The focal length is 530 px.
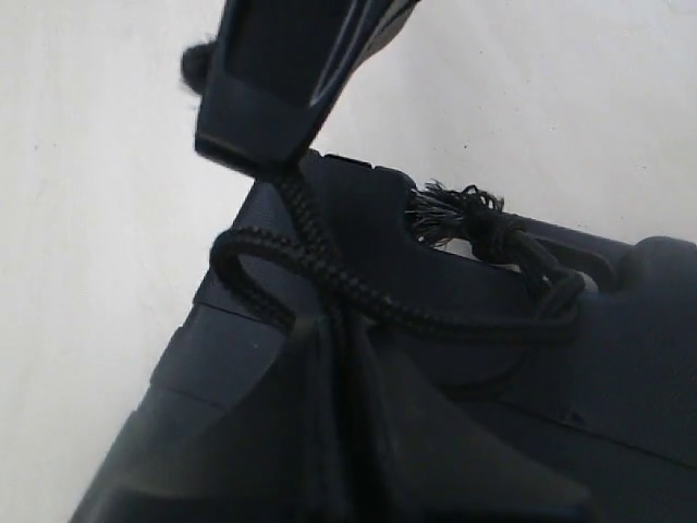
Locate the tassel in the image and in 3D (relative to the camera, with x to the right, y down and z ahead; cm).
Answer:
(457,213), at (5.6, -1.2, 26.9)

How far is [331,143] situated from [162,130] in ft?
0.41

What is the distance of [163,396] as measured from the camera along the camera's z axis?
0.724 ft

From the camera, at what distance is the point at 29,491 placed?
0.900ft

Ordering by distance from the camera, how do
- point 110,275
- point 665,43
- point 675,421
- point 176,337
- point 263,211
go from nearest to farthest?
point 675,421
point 176,337
point 263,211
point 110,275
point 665,43

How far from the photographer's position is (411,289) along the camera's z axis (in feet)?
0.80

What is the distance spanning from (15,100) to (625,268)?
0.45 metres

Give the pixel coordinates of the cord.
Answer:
(359,288)

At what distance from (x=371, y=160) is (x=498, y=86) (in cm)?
10.6

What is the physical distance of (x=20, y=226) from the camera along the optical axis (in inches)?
14.29

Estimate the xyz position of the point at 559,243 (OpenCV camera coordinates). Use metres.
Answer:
(0.105, 0.003, 0.265)

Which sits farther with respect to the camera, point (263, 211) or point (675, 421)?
point (263, 211)

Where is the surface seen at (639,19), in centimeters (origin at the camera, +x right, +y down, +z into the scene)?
(21.3, -15.8, 39.3)

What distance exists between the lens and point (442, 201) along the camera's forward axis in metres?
0.27

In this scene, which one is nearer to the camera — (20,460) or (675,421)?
(675,421)

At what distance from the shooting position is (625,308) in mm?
228

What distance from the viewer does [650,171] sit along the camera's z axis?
0.33m

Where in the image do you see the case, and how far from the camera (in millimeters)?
(653,361), 216 millimeters

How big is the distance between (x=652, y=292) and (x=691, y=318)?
1.7 centimetres

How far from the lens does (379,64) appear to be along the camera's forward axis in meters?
0.40
